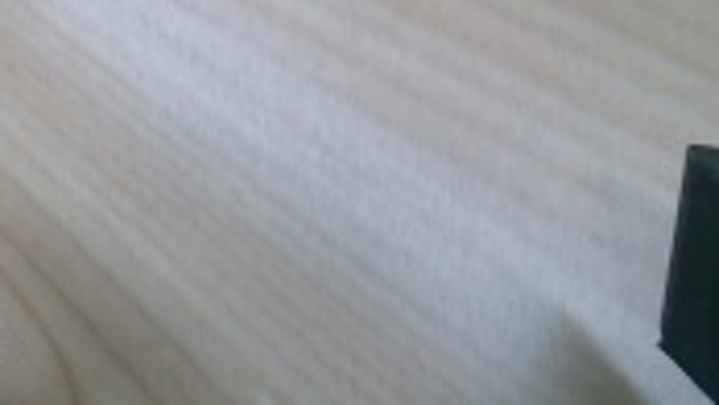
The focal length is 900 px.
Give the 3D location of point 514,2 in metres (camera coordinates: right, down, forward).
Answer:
(0.023, -0.031, 0.139)

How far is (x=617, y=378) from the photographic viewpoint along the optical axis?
0.377 feet

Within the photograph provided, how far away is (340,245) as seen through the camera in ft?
0.391

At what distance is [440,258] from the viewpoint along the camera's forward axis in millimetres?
120

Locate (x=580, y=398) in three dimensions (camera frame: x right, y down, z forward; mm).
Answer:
(26, 23, 113)

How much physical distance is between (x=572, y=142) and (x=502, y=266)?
0.072 feet

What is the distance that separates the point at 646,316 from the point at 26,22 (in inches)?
3.74

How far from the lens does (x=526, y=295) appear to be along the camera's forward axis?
11.8 cm

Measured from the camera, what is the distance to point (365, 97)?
0.129 metres

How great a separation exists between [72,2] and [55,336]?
2.05 inches

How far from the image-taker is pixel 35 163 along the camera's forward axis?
0.119m

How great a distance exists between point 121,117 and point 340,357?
4.5 centimetres

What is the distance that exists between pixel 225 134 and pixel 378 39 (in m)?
0.028

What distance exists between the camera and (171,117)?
0.409 feet

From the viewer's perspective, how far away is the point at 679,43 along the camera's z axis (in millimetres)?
138

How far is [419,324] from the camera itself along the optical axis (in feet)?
0.379

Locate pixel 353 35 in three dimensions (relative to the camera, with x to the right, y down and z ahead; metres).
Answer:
(-0.001, -0.025, 0.134)

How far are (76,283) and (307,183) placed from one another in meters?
0.033
